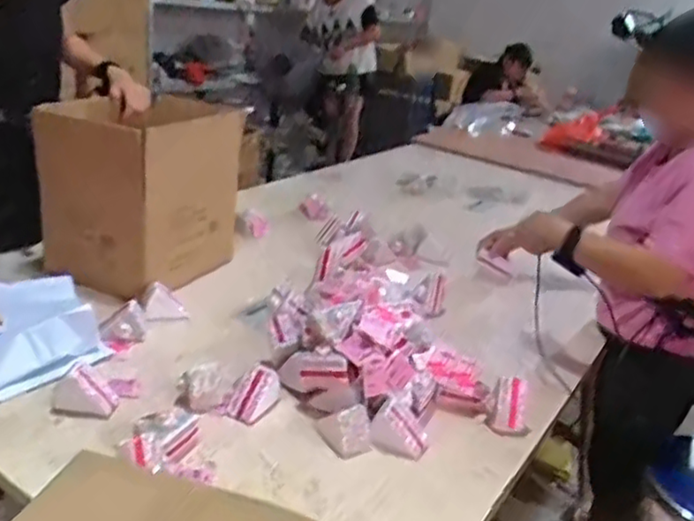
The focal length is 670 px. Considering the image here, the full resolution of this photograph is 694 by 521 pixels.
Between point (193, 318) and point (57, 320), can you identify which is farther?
point (193, 318)

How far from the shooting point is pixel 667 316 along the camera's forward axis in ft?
4.34

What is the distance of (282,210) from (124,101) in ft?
3.48

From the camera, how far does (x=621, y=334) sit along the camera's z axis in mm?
1392

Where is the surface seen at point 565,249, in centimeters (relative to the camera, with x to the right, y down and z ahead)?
(43.3, -2.2, 132.0)

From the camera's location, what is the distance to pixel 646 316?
4.422 ft

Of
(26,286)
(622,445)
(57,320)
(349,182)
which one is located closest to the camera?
(57,320)

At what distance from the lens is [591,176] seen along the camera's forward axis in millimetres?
2610

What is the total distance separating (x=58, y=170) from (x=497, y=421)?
932mm

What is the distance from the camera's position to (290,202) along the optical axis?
2.40m

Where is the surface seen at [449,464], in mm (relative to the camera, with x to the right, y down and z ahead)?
(162, 320, 1048)

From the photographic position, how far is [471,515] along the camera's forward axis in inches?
39.11

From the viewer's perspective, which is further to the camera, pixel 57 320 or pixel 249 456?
pixel 57 320

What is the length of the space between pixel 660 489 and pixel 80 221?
1.23 meters

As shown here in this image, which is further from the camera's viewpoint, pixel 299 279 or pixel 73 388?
pixel 299 279

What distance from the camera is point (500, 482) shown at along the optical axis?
3.442 feet

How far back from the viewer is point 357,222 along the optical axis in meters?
1.76

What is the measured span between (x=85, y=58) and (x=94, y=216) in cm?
48.7

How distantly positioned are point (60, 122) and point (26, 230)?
14.88 inches

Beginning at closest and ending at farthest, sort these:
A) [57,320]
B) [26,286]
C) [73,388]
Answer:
[73,388]
[57,320]
[26,286]

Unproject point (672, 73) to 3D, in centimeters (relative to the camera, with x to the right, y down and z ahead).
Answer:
(72.5, -41.6, 148.5)

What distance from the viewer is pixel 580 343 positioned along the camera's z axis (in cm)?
143.3

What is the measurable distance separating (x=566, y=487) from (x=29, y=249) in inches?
67.35
